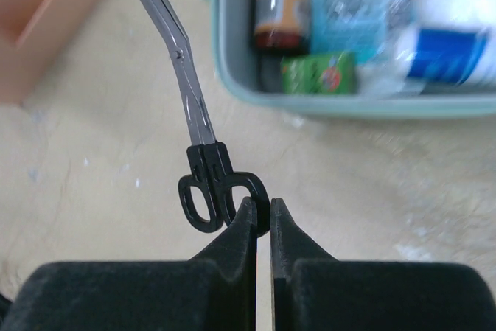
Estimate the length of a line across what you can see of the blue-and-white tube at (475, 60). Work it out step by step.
True size ≈ 2.8 cm
Edge pixels: (474, 85), (477, 32)
Size in pixels = √((477 − 474)² + (85 − 32)²) = 53 px
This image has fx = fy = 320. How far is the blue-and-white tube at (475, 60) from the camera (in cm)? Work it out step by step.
Depth = focal length × true size ÷ size in pixels = 320 × 2.8 ÷ 53 = 16.9 cm
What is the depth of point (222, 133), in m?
0.306
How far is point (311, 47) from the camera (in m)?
0.247
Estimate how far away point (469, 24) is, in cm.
20.3
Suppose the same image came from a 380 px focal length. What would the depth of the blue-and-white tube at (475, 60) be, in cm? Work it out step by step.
Depth = focal length × true size ÷ size in pixels = 380 × 2.8 ÷ 53 = 20.1 cm
